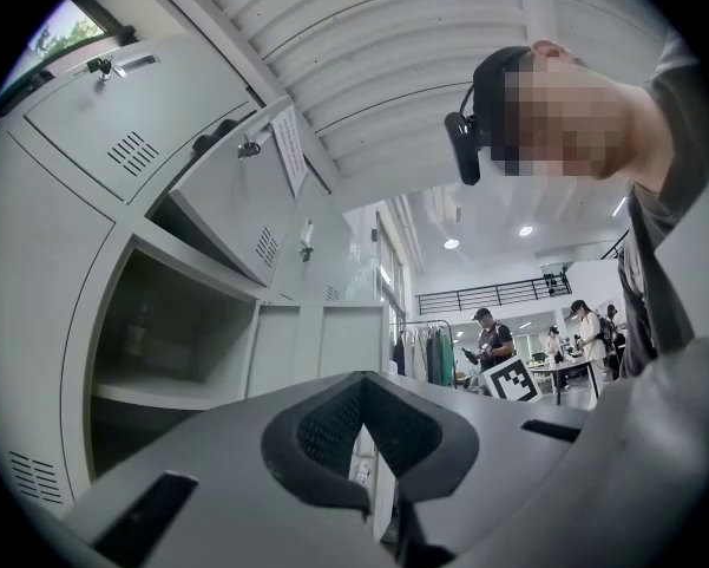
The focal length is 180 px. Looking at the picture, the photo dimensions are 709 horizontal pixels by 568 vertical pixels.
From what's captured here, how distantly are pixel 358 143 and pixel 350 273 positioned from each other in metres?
1.259

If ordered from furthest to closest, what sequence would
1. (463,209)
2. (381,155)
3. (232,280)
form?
(463,209) > (381,155) > (232,280)

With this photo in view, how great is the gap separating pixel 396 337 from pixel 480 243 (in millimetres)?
4569

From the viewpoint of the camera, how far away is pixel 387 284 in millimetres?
3834

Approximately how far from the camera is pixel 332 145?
51.44 inches

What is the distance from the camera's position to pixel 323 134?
1208 mm

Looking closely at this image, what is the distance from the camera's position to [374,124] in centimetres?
111.8

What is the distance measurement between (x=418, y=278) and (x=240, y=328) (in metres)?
6.439

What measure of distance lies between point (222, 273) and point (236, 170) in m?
0.171

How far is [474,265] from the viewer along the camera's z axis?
5325mm

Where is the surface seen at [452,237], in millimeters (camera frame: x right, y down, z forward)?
(2878, -1359, 4757)

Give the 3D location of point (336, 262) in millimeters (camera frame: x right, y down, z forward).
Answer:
(-65, -78, 646)

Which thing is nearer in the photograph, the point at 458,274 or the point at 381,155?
the point at 381,155

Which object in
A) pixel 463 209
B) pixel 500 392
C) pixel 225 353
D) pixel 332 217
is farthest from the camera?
pixel 463 209

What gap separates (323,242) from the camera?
1.915ft

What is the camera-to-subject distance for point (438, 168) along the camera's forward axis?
1270mm

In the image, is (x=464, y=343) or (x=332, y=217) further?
(x=464, y=343)

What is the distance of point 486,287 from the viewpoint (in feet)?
16.716

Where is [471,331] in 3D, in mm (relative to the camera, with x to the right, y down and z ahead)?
(3845, 1571, 5152)

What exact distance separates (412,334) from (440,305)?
430.1 cm

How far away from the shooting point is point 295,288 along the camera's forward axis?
1.431ft

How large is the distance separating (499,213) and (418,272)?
10.854 ft
